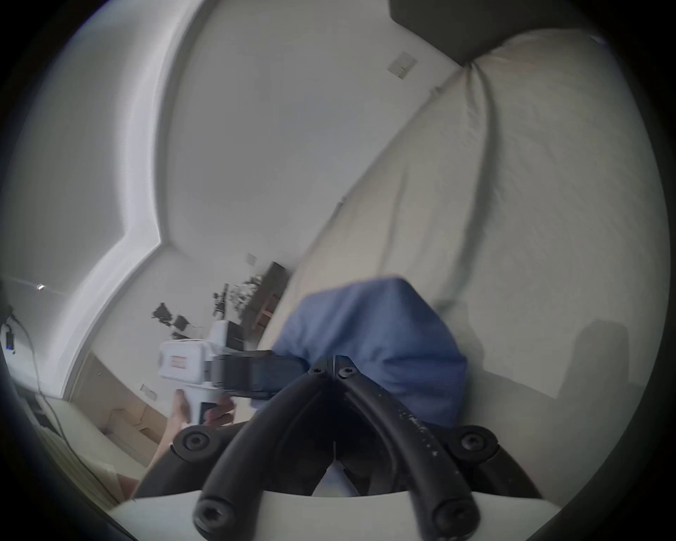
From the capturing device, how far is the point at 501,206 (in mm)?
136

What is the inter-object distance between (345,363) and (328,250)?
0.75 m

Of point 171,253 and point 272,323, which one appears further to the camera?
point 171,253

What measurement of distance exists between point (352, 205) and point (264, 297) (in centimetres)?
126.0

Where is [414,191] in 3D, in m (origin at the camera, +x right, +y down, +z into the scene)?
(0.143, -0.151, 0.341)

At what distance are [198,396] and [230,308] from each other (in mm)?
2143

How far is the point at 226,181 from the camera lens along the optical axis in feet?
4.80

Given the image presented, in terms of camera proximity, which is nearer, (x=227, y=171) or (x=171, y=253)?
(x=227, y=171)

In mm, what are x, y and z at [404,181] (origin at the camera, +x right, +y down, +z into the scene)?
(155, -210, 421)

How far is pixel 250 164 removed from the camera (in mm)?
1336

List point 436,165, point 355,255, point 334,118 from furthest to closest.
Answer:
point 334,118, point 355,255, point 436,165

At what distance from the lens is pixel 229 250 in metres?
2.06

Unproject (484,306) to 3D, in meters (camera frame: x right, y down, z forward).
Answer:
(0.105, 0.025, 0.117)

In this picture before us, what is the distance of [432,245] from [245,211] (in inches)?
71.12

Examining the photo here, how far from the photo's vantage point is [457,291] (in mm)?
148

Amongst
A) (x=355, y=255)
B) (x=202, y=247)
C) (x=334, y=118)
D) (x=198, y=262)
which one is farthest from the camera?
(x=198, y=262)

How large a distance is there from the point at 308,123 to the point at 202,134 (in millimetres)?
975

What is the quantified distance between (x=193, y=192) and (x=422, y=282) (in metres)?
2.25

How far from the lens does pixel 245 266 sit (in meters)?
2.17

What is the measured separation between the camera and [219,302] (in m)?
1.61

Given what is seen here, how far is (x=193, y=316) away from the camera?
2.04 meters

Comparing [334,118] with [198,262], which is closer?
[334,118]

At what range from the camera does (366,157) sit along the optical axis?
1.17 metres
